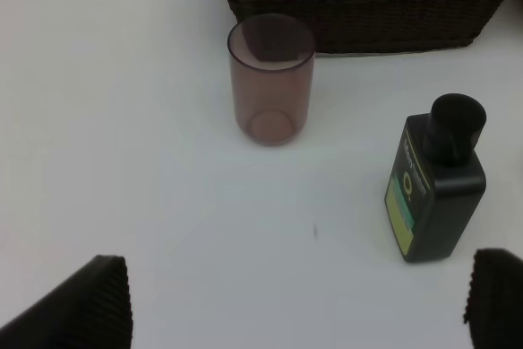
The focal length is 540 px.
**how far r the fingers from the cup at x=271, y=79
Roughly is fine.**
0.29 m

